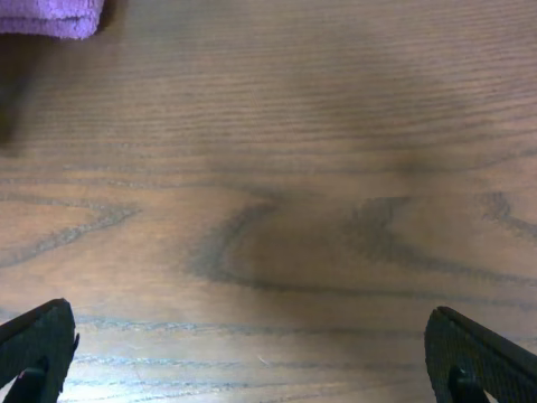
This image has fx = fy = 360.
Q: Aligning with the purple cloth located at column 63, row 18. Lateral correction? Vertical correction?
Options: right: 0.119 meters; down: 0.081 meters | left: 0.119 meters; down: 0.081 meters | right: 0.119 meters; up: 0.081 meters | left: 0.119 meters; up: 0.081 meters
A: left: 0.119 meters; up: 0.081 meters
Q: gripper pushed 0.34 meters where it points... still short of the purple cloth?
Options: Yes | No
A: No
